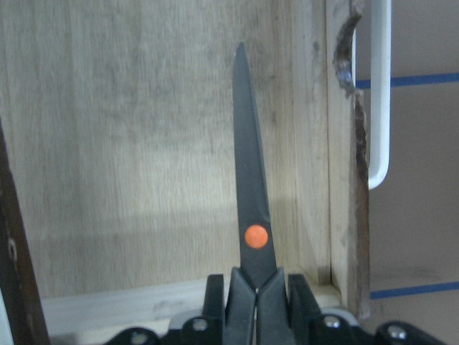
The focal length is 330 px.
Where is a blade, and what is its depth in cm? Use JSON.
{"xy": [257, 261], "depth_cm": 14.3}
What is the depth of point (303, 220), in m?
0.263
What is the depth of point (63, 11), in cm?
22.0
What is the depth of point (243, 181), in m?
0.144
